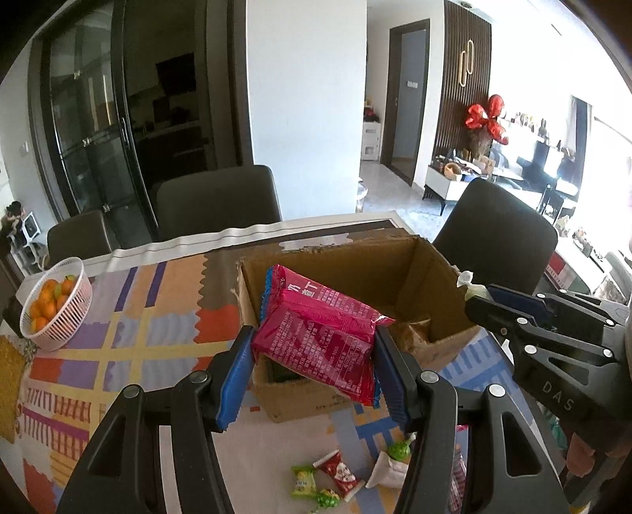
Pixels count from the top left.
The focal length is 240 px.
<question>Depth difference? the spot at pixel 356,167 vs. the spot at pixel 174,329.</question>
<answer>Approx. 38.0 in.</answer>
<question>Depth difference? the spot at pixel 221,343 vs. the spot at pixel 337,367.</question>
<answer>Approx. 9.6 in.</answer>
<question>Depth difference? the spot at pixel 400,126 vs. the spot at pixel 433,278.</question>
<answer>Approx. 103.1 in.</answer>
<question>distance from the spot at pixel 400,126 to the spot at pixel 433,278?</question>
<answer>Approx. 138.1 in.</answer>
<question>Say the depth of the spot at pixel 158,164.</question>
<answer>Approx. 101.5 in.</answer>
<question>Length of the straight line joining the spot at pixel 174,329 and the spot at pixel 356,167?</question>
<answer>Approx. 50.8 in.</answer>
